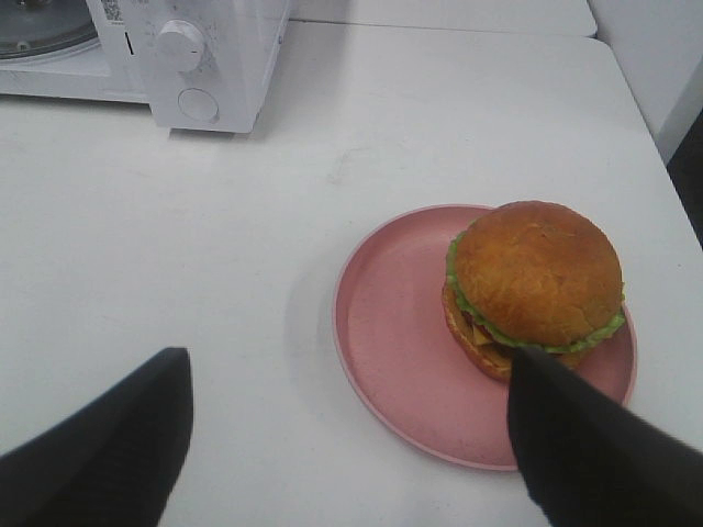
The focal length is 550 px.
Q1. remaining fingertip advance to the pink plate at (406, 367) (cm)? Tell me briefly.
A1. Roughly 22.5 cm.

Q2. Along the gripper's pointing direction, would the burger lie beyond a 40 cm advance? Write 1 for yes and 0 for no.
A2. 0

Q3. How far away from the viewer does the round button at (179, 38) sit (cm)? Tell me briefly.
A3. 43.5 cm.

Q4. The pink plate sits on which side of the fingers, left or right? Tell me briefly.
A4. Easy: right.

